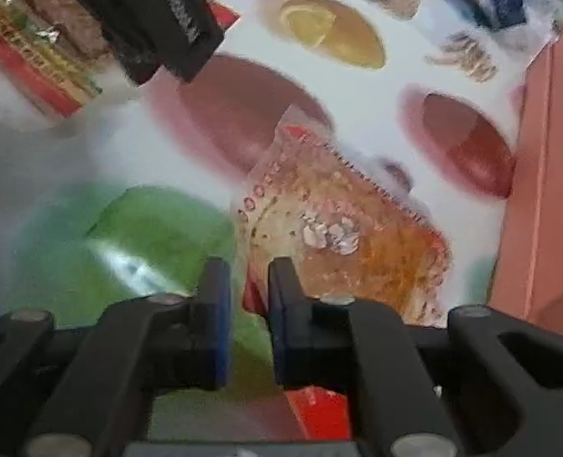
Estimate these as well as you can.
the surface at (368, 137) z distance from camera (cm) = 33.0
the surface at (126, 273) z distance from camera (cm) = 20.8
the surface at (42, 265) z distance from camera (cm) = 19.7
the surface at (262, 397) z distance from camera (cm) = 20.1
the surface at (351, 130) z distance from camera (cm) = 32.6
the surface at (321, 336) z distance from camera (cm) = 10.1
